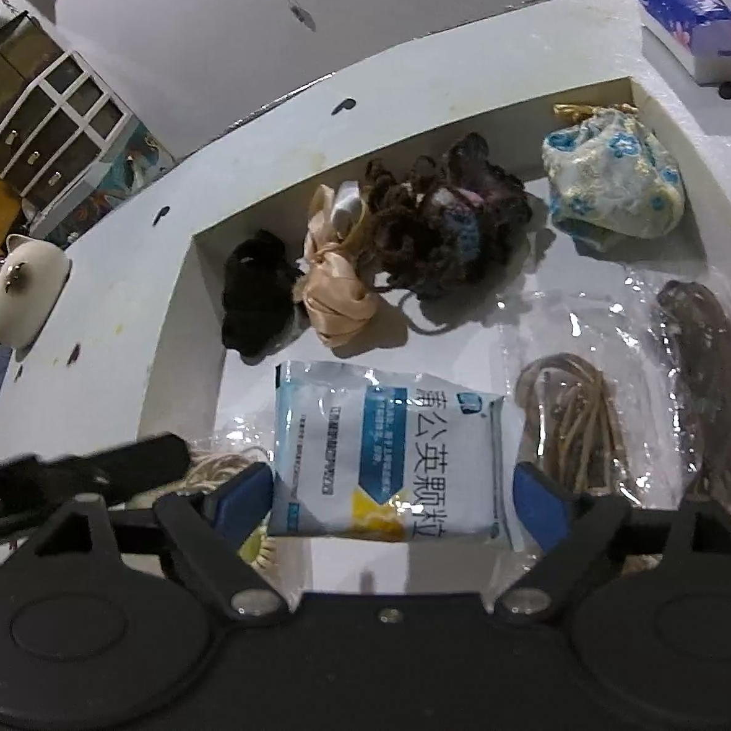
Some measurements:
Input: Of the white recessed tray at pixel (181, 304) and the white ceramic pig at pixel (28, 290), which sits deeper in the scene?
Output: the white ceramic pig
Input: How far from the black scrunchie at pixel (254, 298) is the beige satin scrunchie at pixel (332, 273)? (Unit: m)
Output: 0.062m
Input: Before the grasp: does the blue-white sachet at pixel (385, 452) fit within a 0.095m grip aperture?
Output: yes
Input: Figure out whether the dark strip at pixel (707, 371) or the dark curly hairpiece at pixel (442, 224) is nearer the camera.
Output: the dark strip
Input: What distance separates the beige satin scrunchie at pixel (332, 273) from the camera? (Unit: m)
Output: 0.241m
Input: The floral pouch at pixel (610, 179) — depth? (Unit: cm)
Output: 18.2cm
